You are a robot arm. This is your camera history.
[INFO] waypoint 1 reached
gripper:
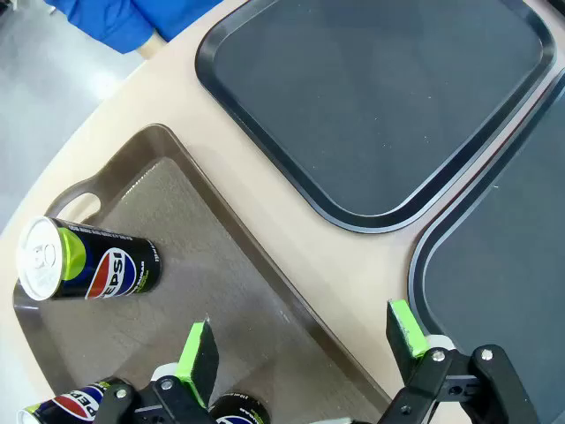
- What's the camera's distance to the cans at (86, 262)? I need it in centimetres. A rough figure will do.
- Roughly 17 centimeters.
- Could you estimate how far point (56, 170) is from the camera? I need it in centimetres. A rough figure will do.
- That's 30 centimeters.
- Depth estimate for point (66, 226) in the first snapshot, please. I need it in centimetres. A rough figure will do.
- Roughly 16 centimeters.
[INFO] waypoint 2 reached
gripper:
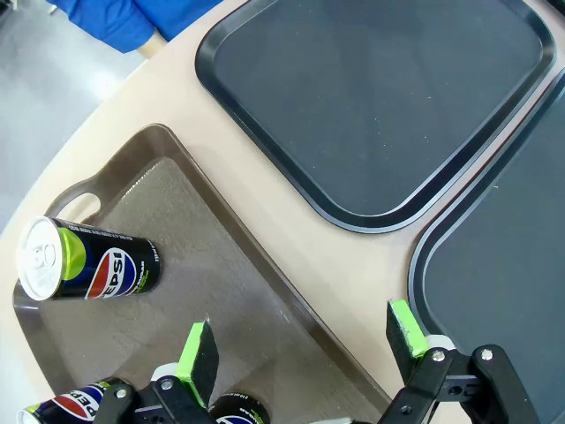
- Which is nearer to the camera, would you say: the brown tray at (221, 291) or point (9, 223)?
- Should be the brown tray at (221, 291).
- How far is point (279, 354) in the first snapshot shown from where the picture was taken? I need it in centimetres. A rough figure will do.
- About 23 centimeters from the camera.
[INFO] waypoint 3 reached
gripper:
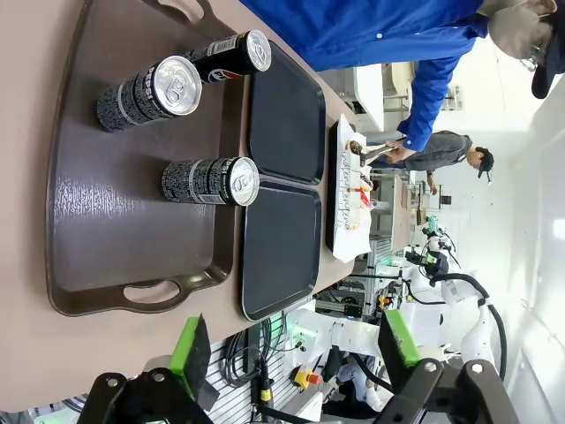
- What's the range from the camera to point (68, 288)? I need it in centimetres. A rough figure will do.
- Roughly 27 centimeters.
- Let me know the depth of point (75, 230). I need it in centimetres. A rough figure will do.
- 28 centimeters, roughly.
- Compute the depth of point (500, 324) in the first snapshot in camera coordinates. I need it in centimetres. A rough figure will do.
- I'd estimate 21 centimeters.
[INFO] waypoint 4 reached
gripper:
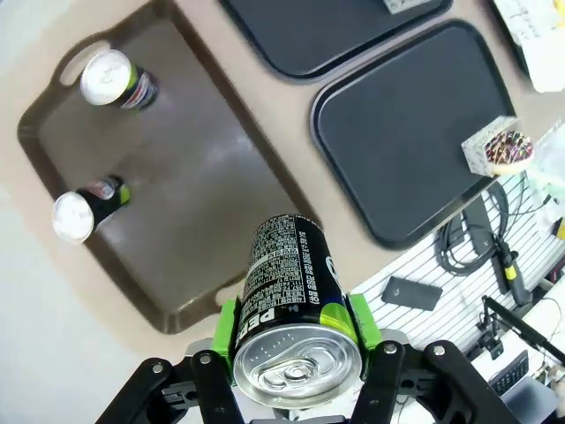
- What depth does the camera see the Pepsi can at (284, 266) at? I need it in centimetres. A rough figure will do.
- I'd estimate 14 centimeters.
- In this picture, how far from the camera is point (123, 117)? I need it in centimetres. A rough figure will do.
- That's 37 centimeters.
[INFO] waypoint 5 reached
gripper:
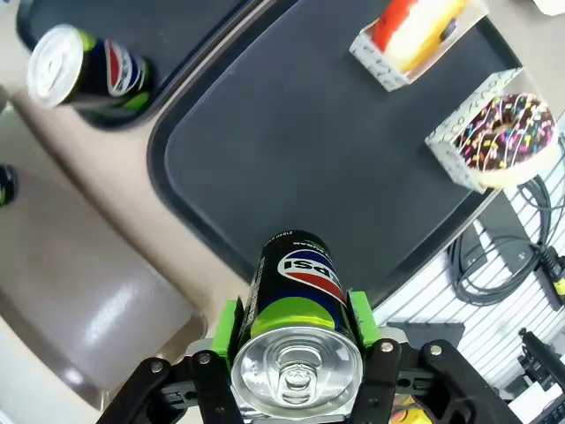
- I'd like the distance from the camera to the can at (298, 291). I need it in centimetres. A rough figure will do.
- Approximately 12 centimeters.
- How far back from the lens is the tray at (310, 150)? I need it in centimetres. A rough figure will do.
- That's 27 centimeters.
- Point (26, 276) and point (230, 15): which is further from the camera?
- Point (26, 276) is the more distant one.
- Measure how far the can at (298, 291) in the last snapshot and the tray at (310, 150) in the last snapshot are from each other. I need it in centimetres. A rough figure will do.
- It's about 17 centimeters.
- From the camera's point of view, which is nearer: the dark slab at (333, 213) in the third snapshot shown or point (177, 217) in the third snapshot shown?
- point (177, 217) in the third snapshot shown
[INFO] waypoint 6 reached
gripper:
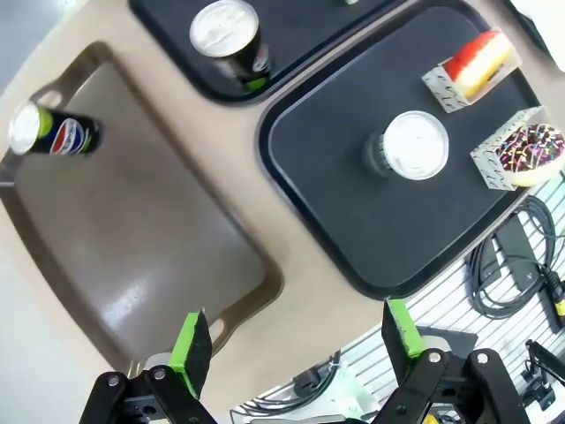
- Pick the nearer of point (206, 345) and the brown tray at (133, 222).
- It looks like point (206, 345) is nearer.
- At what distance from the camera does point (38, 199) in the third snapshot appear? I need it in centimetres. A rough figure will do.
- It's about 24 centimeters away.
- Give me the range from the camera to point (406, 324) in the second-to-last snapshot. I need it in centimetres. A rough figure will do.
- I'd say 48 centimeters.
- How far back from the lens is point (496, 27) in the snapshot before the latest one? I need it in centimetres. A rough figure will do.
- It's roughly 22 centimeters from the lens.
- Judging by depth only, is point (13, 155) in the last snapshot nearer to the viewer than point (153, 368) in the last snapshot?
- No.
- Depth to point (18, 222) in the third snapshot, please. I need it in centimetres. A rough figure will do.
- Roughly 22 centimeters from the viewpoint.
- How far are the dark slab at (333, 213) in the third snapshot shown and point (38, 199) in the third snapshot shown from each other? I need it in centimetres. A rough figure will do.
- Roughly 77 centimeters.
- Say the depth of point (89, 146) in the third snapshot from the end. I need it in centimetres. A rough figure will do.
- 37 centimeters or so.
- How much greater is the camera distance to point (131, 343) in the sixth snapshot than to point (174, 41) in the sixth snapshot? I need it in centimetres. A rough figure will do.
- Roughly 6 centimeters farther from the camera.
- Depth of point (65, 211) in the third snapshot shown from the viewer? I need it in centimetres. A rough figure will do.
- It's 27 centimeters away.
